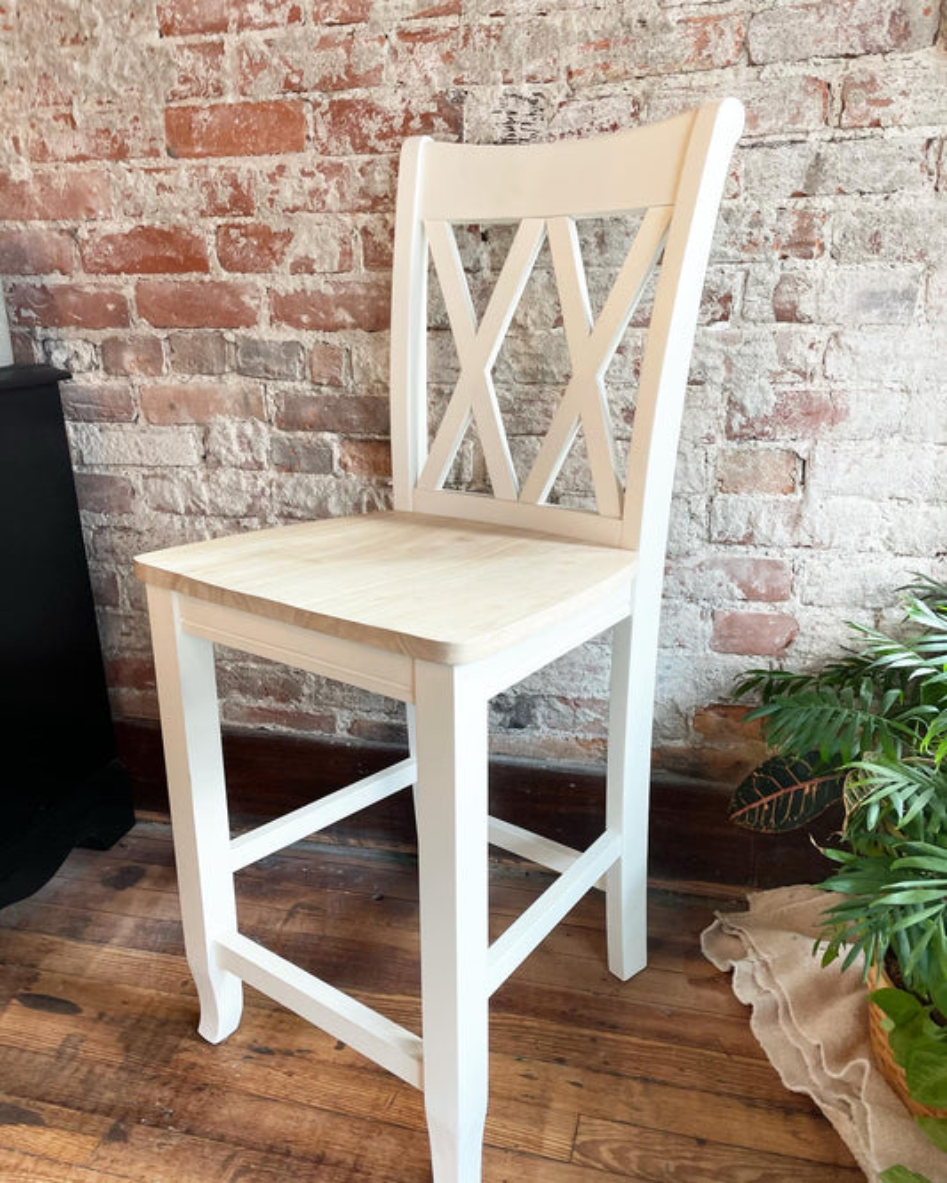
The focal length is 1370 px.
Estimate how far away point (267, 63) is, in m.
1.796
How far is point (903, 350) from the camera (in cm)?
168.4
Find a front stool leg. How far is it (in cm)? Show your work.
Pixel: (452, 915)
Endpoints: (445, 666), (459, 1182)
Apparent size = √((459 − 445)² + (1182 − 666)²) = 516 px
Actual size ≈ 52.0 cm
Distance from the camera = focal length × actual size / apparent size = 1370 × 52.0 / 516 = 138.1 cm
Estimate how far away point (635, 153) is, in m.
1.555
